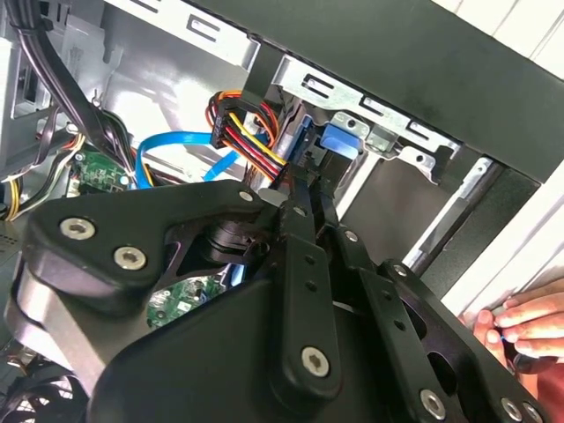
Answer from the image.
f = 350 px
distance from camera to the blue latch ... 0.15 m
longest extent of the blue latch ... 0.02 m
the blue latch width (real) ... 0.01 m
